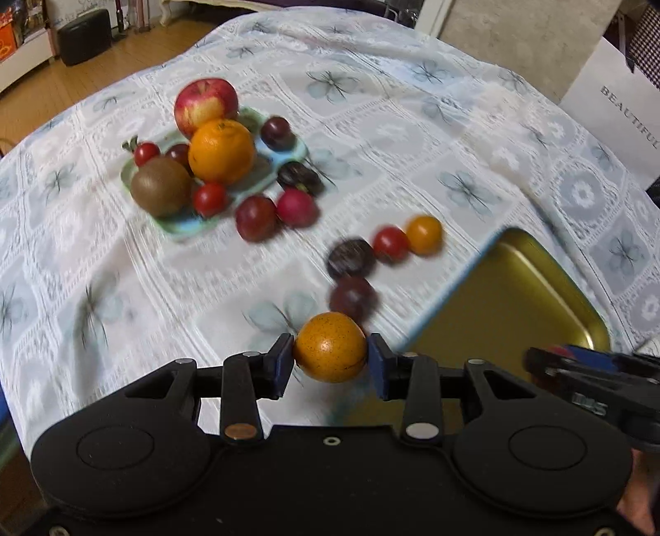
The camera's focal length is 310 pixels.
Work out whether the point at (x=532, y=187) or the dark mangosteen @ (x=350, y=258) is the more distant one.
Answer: I'd go with the point at (x=532, y=187).
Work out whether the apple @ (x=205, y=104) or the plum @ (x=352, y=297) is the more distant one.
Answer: I'd go with the apple.
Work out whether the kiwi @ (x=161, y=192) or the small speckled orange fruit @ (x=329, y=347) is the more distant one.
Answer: I'd go with the kiwi.
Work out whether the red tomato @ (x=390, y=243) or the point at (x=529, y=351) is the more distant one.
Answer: I'd go with the red tomato @ (x=390, y=243).
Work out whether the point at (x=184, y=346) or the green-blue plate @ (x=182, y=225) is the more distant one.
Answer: I'd go with the green-blue plate @ (x=182, y=225).
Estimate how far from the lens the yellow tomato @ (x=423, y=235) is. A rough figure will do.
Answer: I'd estimate 26 cm.
